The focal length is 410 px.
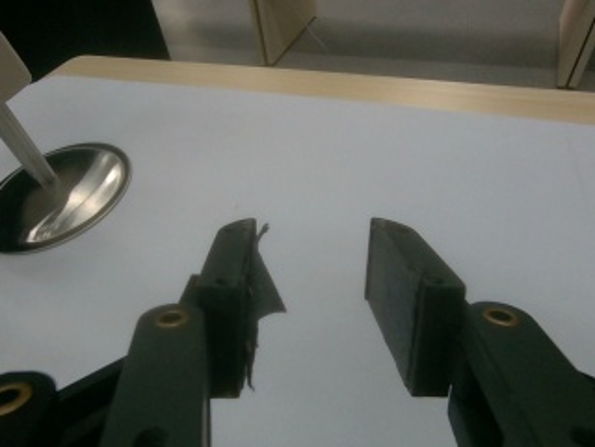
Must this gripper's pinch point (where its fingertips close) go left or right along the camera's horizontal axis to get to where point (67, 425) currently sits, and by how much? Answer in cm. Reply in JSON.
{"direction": "left", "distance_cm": 3.6}

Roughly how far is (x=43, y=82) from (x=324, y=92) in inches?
15.45

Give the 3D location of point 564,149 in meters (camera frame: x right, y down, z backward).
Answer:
(0.205, -0.057, -0.320)

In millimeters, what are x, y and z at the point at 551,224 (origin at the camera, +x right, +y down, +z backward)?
(168, 1, -275)

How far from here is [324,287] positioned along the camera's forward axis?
0.267 metres

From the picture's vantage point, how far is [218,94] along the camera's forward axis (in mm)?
457

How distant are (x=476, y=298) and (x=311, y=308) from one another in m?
0.099

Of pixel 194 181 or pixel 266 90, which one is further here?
pixel 266 90

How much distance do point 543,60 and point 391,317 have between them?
1.912 metres

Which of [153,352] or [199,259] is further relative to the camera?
[199,259]

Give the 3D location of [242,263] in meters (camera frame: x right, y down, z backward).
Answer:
(-0.011, 0.008, -0.081)

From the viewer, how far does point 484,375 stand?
62mm

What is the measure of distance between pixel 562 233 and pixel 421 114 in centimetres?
16.3

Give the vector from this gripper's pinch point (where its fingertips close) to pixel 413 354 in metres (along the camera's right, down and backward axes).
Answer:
(0.019, 0.018, 0.036)

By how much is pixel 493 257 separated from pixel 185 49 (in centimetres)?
227.2

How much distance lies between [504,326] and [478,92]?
40.0 cm

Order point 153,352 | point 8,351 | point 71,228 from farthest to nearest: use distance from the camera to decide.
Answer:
point 71,228, point 8,351, point 153,352

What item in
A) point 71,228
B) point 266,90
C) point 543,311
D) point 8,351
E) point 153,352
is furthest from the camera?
point 266,90

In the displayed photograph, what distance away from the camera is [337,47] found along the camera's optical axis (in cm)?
192.1

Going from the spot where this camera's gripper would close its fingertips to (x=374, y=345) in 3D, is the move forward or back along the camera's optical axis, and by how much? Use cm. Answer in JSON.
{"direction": "forward", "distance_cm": 12.3}

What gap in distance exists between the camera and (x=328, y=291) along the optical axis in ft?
0.867

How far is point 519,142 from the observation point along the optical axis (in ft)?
1.093

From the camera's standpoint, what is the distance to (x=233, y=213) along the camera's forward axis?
32.5 cm

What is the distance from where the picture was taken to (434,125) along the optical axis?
0.363 metres

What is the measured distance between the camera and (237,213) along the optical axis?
32.4 cm

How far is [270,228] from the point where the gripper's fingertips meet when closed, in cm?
19.7

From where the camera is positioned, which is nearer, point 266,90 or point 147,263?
point 147,263
